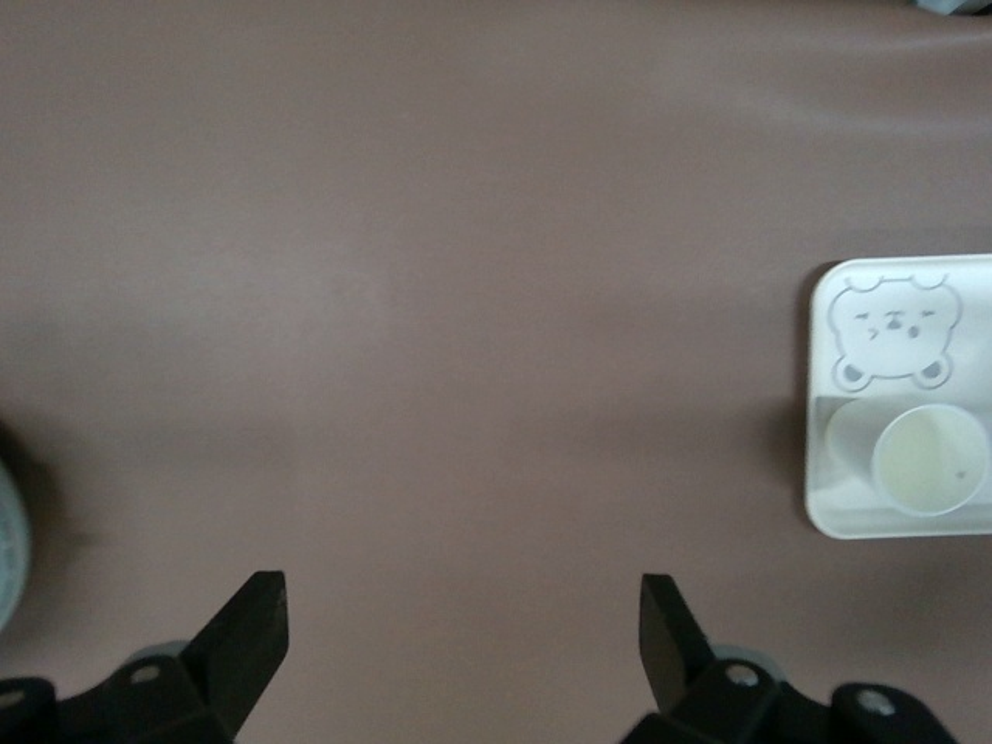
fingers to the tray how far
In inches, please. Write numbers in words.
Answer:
Sixteen inches
